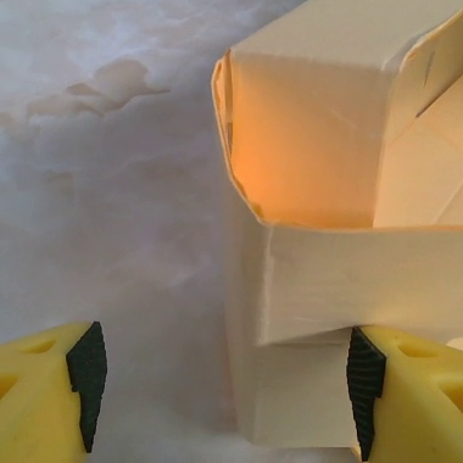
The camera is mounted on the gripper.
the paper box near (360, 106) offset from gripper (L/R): right 2cm
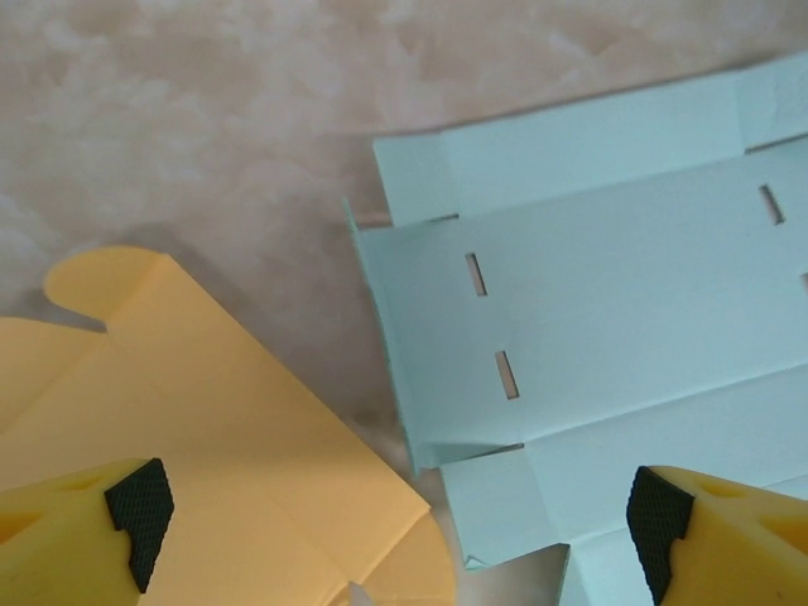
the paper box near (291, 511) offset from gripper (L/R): left 4cm
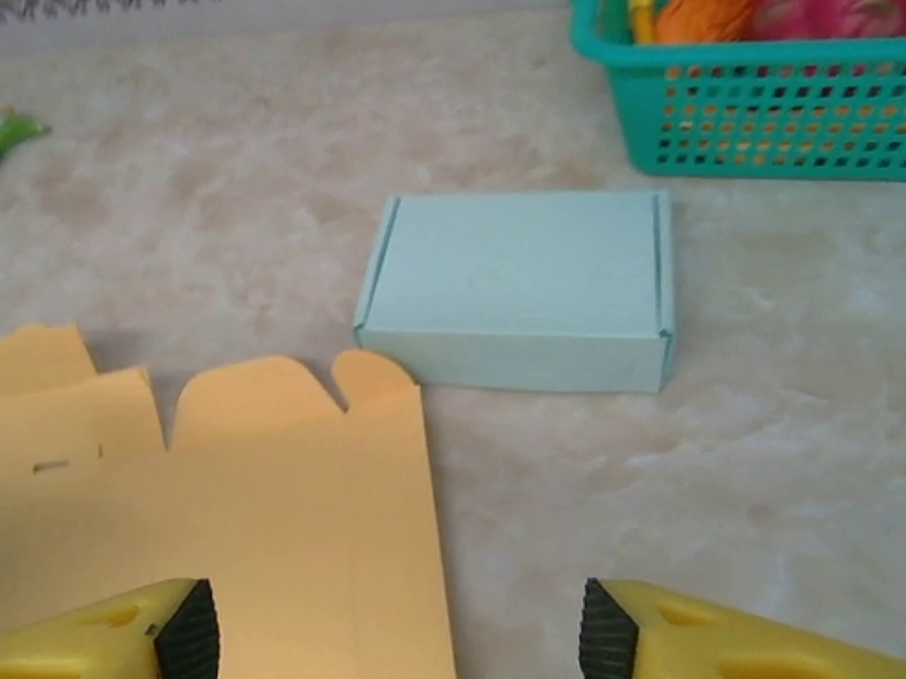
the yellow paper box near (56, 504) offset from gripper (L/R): left 18cm
